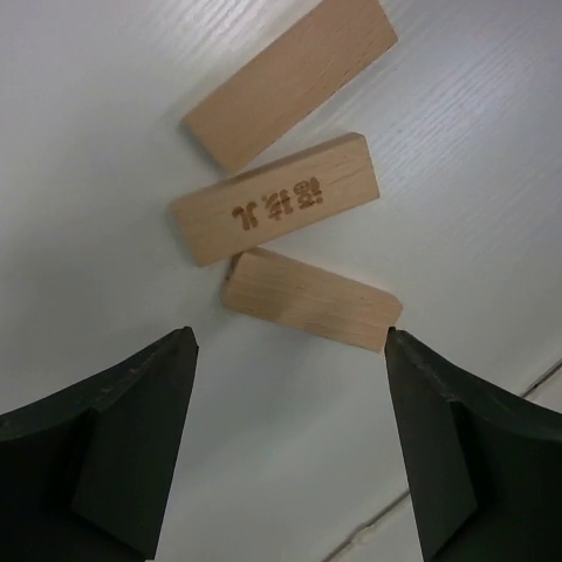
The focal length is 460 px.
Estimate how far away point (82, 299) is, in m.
0.179
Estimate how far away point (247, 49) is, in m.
0.159
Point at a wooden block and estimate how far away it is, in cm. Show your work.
Location: (342, 35)
Opposite edges: (269, 47), (317, 105)
Apparent size = sqrt((317 - 269)^2 + (105 - 47)^2) = 75 px
Real size: about 2.4 cm
Distance from the camera = focal length * real size / apparent size = 460 * 2.4 / 75 = 14.7 cm
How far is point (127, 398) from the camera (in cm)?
9.4
